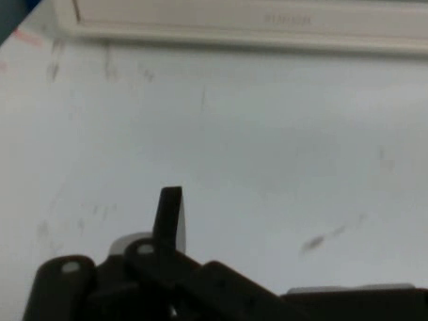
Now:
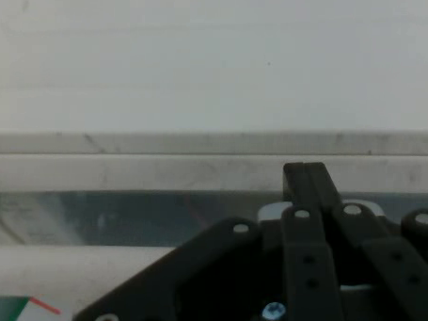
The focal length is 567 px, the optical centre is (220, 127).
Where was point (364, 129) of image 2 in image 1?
out of view
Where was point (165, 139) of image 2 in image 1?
out of view
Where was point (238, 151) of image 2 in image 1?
out of view
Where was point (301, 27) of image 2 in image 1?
out of view
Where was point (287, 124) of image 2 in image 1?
out of view
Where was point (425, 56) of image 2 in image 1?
out of view
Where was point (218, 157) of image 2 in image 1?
out of view
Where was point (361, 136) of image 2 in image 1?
out of view
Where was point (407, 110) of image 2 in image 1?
out of view
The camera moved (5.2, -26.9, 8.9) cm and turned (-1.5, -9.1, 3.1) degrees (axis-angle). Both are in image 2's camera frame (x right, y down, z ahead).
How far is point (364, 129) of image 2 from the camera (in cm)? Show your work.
Match in image 1: out of view, so can't triangulate
Estimated depth ≈ 23.1 cm
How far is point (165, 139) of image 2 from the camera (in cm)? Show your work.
Match in image 1: out of view, so can't triangulate
Estimated depth ≈ 24.3 cm
